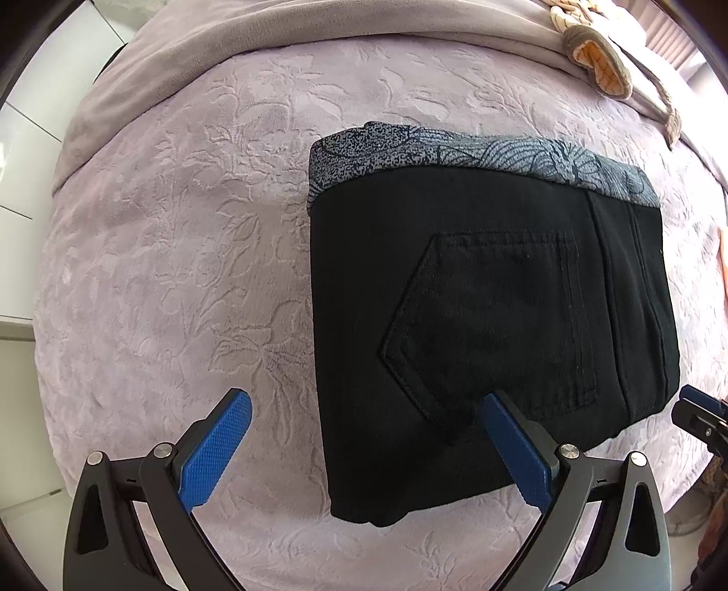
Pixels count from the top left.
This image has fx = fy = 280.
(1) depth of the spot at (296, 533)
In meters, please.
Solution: 0.15 m
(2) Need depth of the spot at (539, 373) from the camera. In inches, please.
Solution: 4 in
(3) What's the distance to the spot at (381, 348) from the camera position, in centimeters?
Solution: 11 cm
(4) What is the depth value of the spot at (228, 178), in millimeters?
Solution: 179 mm
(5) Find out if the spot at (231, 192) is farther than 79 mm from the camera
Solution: yes
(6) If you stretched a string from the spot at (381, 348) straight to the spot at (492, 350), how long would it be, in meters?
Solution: 0.05 m
